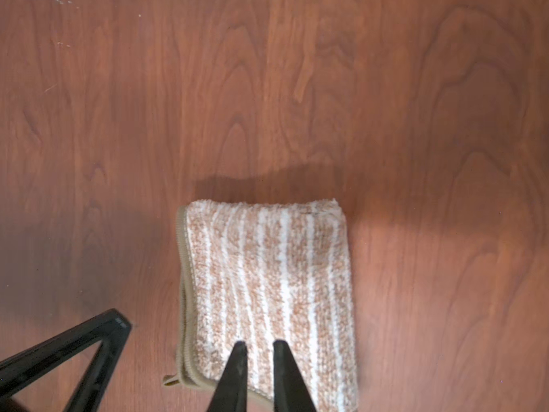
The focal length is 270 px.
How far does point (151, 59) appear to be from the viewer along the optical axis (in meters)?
0.220

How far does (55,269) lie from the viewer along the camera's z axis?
0.866ft

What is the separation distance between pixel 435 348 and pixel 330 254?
0.271 feet

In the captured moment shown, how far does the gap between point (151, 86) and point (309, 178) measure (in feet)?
0.491

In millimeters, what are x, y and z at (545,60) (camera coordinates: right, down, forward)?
(141, -70, 145)

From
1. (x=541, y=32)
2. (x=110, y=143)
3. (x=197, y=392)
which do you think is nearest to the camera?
(x=541, y=32)

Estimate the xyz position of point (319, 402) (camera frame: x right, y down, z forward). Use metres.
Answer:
(0.027, 0.113, 0.168)

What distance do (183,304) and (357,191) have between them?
14.1cm

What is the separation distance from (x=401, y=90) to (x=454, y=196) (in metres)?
0.066

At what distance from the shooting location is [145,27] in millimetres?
221

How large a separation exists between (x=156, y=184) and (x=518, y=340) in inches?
10.14

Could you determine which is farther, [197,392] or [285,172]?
[197,392]

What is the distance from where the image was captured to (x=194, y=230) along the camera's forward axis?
18.3cm

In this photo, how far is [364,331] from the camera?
0.578 feet

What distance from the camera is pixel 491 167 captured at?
0.154 m

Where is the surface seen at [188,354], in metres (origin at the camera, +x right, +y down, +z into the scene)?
(-0.064, 0.102, 0.199)

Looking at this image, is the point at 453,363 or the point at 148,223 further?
the point at 148,223

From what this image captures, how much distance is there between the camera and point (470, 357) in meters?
0.160

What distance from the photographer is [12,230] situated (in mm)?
281

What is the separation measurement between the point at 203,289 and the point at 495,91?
21.0 cm

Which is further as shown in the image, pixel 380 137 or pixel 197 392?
pixel 197 392

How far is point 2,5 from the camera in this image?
275 millimetres

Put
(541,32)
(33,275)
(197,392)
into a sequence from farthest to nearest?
(33,275), (197,392), (541,32)
